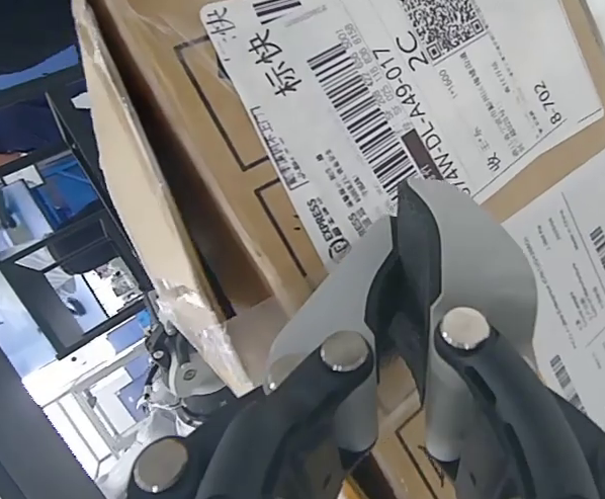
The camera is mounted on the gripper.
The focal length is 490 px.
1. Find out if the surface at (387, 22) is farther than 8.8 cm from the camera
Yep
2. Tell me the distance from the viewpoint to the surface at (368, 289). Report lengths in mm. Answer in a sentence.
Seen from the camera, the surface at (368, 289) lies at a depth of 101 mm.
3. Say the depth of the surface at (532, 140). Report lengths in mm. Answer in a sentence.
The depth of the surface at (532, 140) is 149 mm.
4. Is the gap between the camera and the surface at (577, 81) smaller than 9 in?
Yep
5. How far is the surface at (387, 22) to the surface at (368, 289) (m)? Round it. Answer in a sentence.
The surface at (387, 22) and the surface at (368, 289) sit about 0.08 m from each other.
